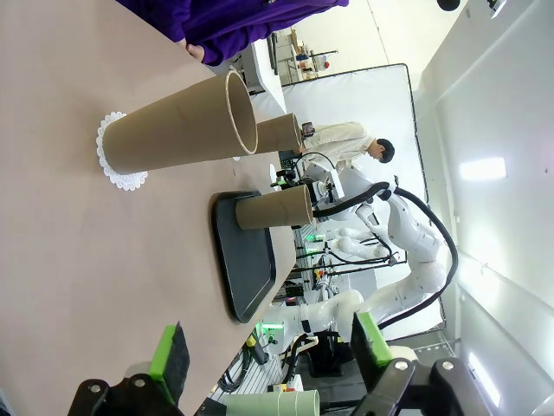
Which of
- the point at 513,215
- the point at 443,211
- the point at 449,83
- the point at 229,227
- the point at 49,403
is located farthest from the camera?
the point at 443,211

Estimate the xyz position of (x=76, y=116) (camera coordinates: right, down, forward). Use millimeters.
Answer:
(-198, -99, 266)

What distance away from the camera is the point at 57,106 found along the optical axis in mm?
240

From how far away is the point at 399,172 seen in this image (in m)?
3.513

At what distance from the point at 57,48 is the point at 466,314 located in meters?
4.388

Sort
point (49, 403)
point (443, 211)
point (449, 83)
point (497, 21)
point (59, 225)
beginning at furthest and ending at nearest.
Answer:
point (443, 211)
point (449, 83)
point (497, 21)
point (59, 225)
point (49, 403)

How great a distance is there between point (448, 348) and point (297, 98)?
3.892 meters

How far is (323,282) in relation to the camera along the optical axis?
288.2 centimetres

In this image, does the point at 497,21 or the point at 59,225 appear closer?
the point at 59,225

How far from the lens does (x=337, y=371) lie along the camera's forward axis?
315.3 centimetres

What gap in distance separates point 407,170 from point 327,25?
3.011 metres

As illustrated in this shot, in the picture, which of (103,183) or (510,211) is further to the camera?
(510,211)

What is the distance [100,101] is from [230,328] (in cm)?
44.2

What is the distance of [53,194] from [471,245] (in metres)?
3.853

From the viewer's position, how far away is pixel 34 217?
0.208m

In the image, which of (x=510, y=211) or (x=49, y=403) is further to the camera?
(x=510, y=211)

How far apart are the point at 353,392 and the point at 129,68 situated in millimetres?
4335

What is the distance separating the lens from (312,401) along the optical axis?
686mm

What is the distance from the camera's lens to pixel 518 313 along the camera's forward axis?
6.707 ft

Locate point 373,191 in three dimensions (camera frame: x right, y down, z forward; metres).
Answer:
(0.277, -0.064, 0.824)

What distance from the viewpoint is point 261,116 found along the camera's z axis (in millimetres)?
1119

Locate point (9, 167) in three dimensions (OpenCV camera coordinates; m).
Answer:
(-0.208, -0.037, 0.185)

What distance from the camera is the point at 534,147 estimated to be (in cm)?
167.6
